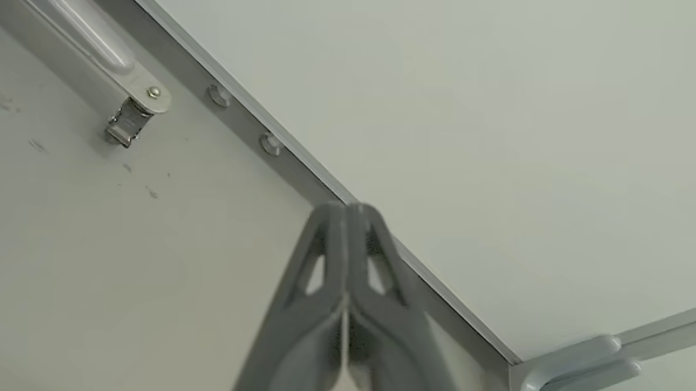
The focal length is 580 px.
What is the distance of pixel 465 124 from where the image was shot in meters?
0.71

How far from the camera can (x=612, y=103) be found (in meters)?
0.66

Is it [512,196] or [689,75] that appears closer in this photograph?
[689,75]

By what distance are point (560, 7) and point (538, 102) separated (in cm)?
11.5

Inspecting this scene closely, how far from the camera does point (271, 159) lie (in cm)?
84.3

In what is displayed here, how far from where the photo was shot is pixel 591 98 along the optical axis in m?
0.66

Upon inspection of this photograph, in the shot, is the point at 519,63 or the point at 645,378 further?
the point at 645,378

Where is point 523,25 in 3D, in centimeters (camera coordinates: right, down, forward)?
(19.0, -18.6, 62.1)

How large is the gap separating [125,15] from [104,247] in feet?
1.09

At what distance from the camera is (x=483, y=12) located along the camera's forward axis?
619mm

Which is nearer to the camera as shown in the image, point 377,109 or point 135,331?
point 135,331

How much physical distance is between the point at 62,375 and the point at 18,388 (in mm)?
39

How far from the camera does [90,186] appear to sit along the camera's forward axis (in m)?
0.60

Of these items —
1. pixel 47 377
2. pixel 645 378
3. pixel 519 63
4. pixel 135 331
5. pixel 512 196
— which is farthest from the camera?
pixel 645 378

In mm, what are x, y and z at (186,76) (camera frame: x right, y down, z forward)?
(-223, -167, 785)

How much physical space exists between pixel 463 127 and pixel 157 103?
365 mm

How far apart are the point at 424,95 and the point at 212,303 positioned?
35.2cm

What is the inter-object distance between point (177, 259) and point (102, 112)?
19.0 centimetres

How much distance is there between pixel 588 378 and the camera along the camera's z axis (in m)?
0.95

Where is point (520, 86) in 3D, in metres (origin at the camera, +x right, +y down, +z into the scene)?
(0.201, -0.128, 0.666)

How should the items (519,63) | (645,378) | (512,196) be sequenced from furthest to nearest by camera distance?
(645,378), (512,196), (519,63)

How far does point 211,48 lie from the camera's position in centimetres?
70.6

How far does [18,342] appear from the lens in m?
0.48
